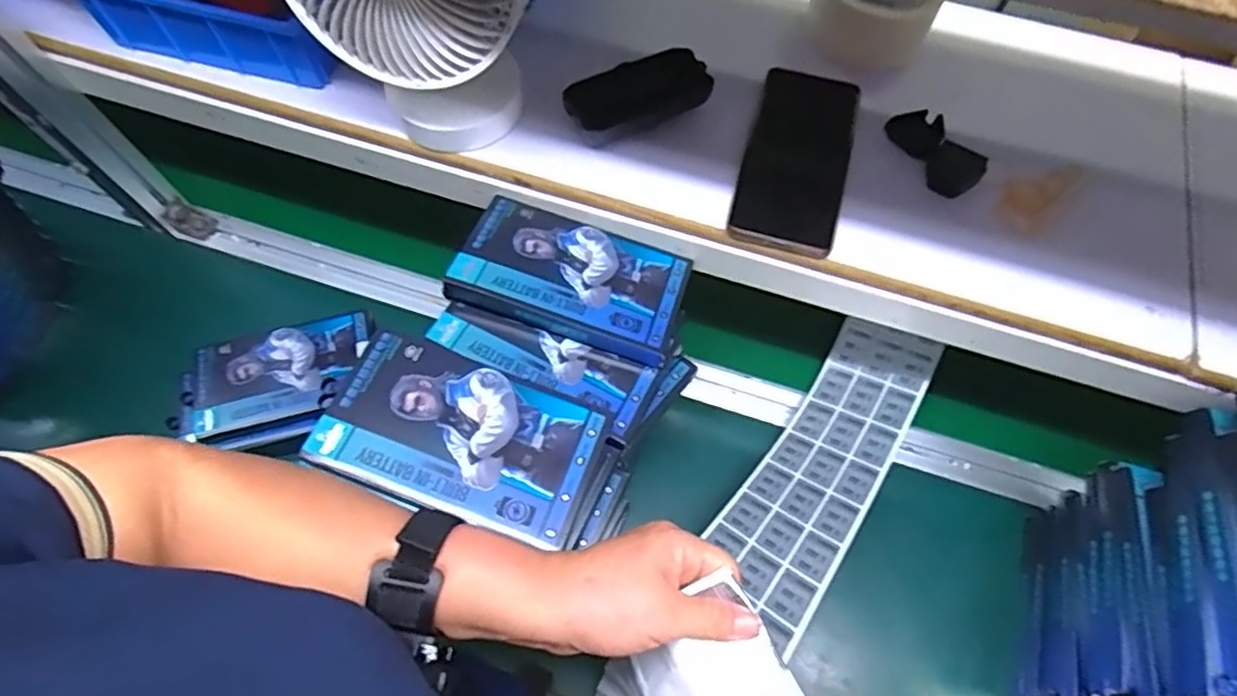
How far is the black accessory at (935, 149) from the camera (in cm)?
49.5
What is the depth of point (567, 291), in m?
0.464
